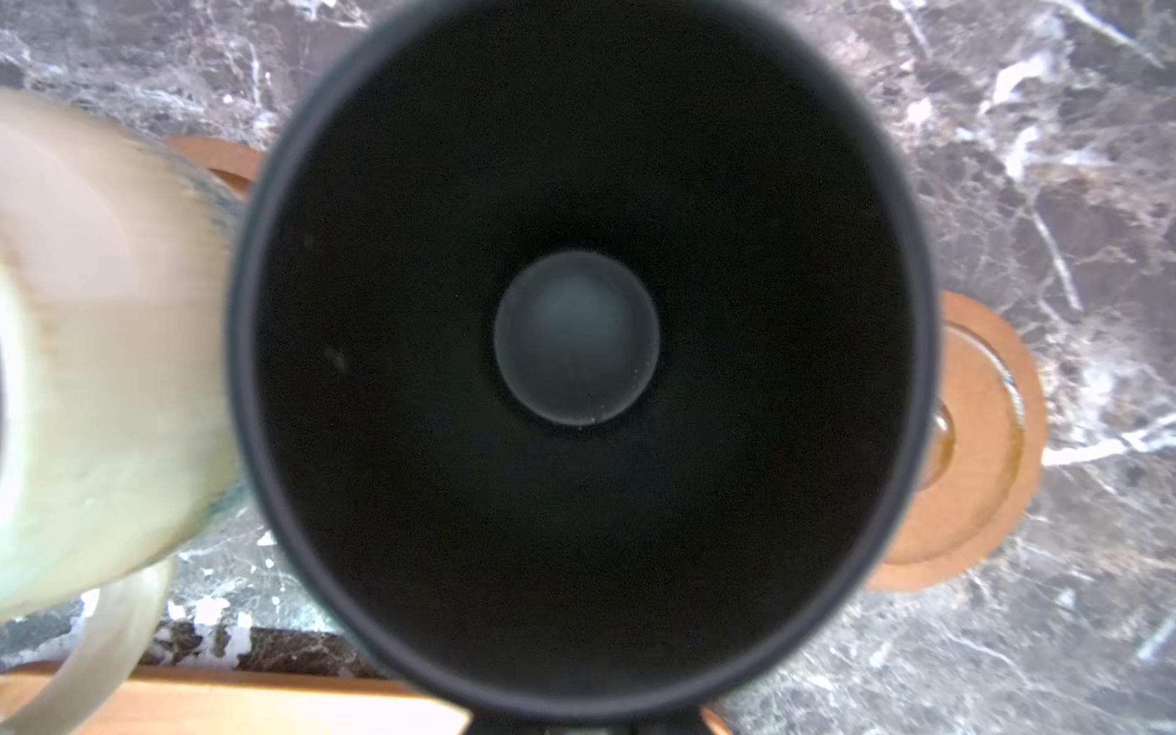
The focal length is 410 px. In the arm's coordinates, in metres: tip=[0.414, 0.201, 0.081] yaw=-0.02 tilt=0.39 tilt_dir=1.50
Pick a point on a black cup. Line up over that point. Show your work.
Black cup: pixel (577, 422)
Spot straight below the gripper: (575, 490)
Error right in the image ~ 0.000 m
Error up in the image ~ 0.029 m
Image right, in the arm's axes = (cos(yaw), sin(yaw)) = (cos(-0.02), sin(-0.02)) = (1.000, -0.020)
Image up, in the arm's axes = (-sin(yaw), cos(yaw)) = (0.020, 1.000)
Move = error right * image right + error up * image up = 0.000 * (1.000, -0.020) + 0.029 * (0.020, 1.000) = (0.001, 0.029) m
New position = tip + move = (0.414, 0.201) + (0.001, 0.029) = (0.415, 0.230) m
Length of the move = sqrt(0.001**2 + 0.029**2) = 0.029 m
Lined up to begin with (within 0.02 m)? 0.029 >= 0.02, so no
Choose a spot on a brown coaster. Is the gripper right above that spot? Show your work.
Brown coaster: pixel (982, 470)
Spot straight below the gripper: (575, 490)
Error right in the image ~ 0.158 m
Error up in the image ~ 0.009 m
Image right, in the arm's axes = (cos(yaw), sin(yaw)) = (cos(-0.02), sin(-0.02)) = (1.000, -0.020)
Image up, in the arm's axes = (-sin(yaw), cos(yaw)) = (0.020, 1.000)
Move = error right * image right + error up * image up = 0.158 * (1.000, -0.020) + 0.009 * (0.020, 1.000) = (0.158, 0.006) m
New position = tip + move = (0.414, 0.201) + (0.158, 0.006) = (0.572, 0.207) m
Length of the move = sqrt(0.158**2 + 0.006**2) = 0.158 m
Lined up (within 0.02 m)? 0.158 >= 0.02, so no
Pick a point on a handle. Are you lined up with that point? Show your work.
Handle: pixel (120, 629)
Spot straight below the gripper: (575, 490)
Error right in the image ~ -0.125 m
Error up in the image ~ -0.016 m
Image right, in the arm's axes = (cos(yaw), sin(yaw)) = (cos(-0.02), sin(-0.02)) = (1.000, -0.020)
Image up, in the arm's axes = (-sin(yaw), cos(yaw)) = (0.020, 1.000)
Move = error right * image right + error up * image up = -0.125 * (1.000, -0.020) + (-0.016) * (0.020, 1.000) = (-0.125, -0.013) m
New position = tip + move = (0.414, 0.201) + (-0.125, -0.013) = (0.289, 0.188) m
Length of the move = sqrt((-0.125)**2 + (-0.013)**2) = 0.126 m
Lined up (within 0.02 m)? 0.126 >= 0.02, so no
